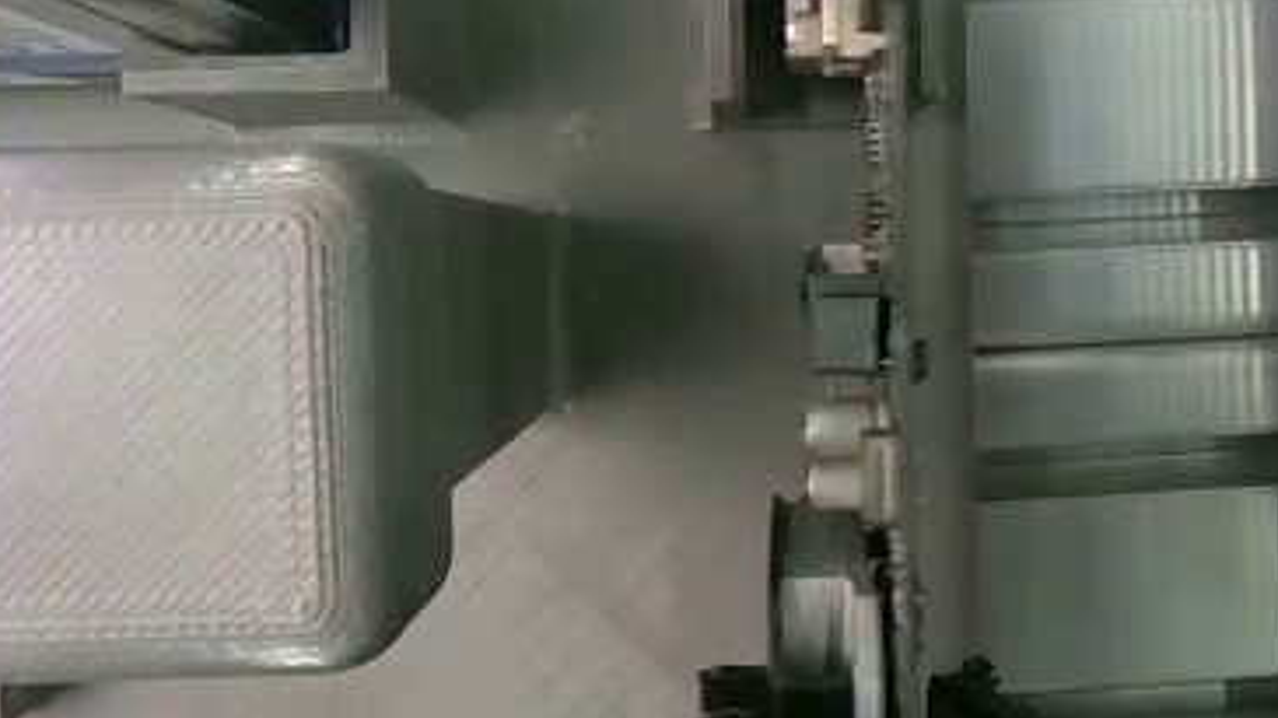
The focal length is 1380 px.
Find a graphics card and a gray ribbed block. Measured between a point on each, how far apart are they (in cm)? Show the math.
Graphics card: at (856, 607), depth ≈ 13.6 cm
Gray ribbed block: at (134, 418), depth ≈ 7.1 cm
Gap in the image plane ≈ 4.7 cm
Depth gap = 13.6 - 7.1 = 6.5 cm
Straight-line distance = √(gap in the image plane² + depth gap²) = √(4.7² + 6.5²) = 8.0 cm
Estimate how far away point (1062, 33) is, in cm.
21.9
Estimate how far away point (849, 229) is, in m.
0.214
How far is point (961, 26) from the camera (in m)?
0.217
